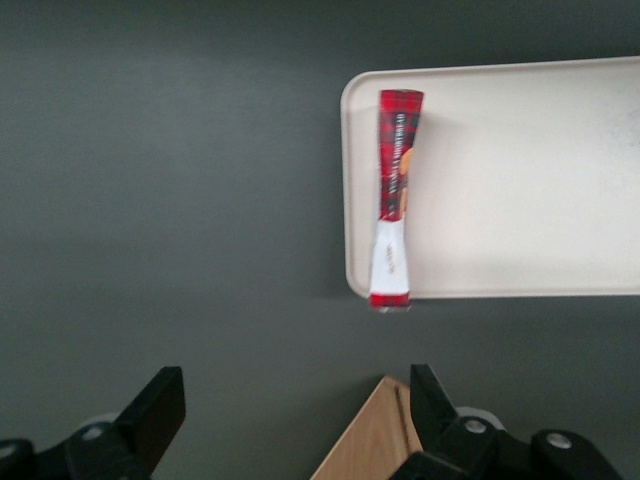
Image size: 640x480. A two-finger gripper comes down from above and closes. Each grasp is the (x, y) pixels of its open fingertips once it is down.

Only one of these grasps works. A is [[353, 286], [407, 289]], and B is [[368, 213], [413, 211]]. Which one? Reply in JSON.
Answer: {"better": "B", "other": "off_balance"}

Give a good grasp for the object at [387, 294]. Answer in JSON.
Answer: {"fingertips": [[369, 208], [412, 208]]}

